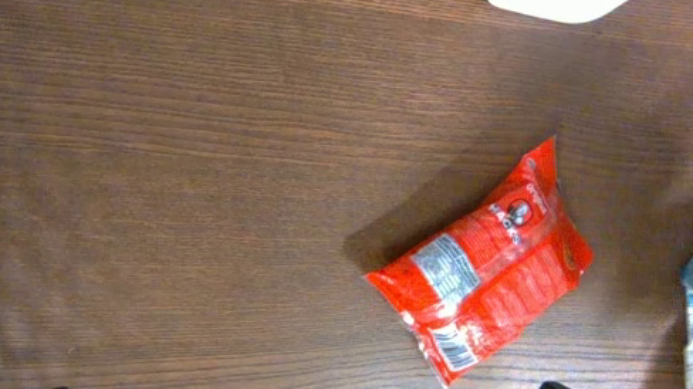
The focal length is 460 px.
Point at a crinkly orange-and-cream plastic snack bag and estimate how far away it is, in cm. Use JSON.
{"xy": [483, 276], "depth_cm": 31.3}
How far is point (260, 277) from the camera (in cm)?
32.4
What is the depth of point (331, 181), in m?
0.325
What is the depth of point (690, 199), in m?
0.382
